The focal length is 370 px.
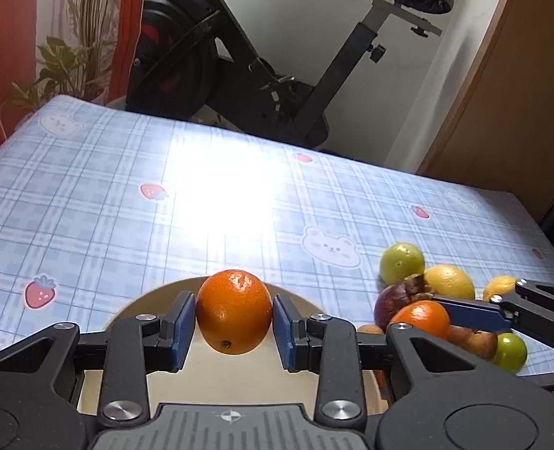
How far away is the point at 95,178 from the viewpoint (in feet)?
1.13

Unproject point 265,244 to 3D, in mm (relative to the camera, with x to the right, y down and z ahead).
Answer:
(-11, 19, 352)

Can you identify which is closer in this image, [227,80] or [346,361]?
[346,361]

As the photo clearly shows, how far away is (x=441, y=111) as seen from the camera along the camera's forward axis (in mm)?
819

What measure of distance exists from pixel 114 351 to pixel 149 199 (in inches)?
11.29

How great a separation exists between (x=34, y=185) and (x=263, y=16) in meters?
1.15

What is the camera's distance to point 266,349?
0.869ft

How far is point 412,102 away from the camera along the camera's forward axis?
48.44 inches

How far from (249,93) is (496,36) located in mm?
750

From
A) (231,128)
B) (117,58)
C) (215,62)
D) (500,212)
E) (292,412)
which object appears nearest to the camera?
(292,412)

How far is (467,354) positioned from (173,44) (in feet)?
3.83

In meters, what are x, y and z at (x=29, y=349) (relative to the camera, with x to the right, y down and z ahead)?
(-0.062, 0.032, 0.075)

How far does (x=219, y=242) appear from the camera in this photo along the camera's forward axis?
336mm

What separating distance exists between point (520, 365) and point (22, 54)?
0.98 meters

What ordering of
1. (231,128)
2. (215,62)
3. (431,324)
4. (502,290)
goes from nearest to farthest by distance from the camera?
(431,324) < (502,290) < (215,62) < (231,128)

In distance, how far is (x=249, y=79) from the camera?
1064mm

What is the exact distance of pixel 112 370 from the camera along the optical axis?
7.1cm

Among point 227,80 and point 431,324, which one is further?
point 227,80

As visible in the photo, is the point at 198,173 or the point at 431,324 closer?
the point at 431,324

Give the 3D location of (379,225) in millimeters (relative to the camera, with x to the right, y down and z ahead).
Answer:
(123, 1, 437)

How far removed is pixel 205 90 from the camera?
3.665 ft

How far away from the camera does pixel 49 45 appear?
66.0cm

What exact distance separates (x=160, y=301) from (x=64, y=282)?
0.270 feet
